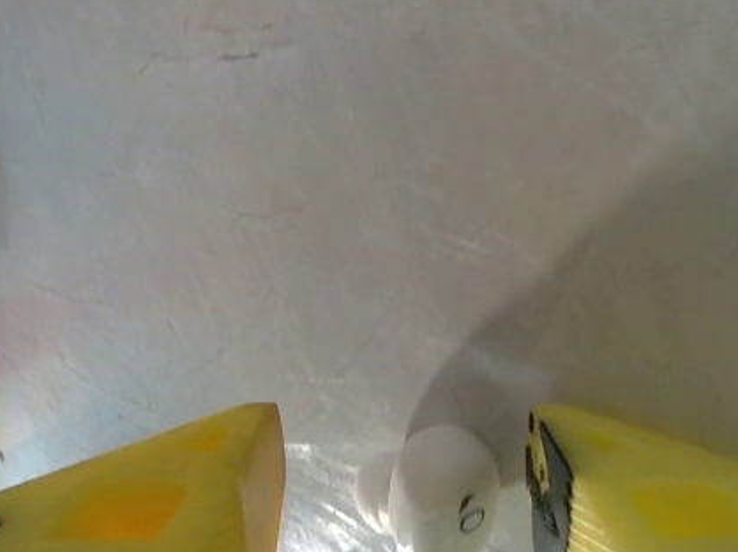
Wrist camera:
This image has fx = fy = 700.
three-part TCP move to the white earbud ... Right: 1 cm / down: 1 cm / back: 0 cm
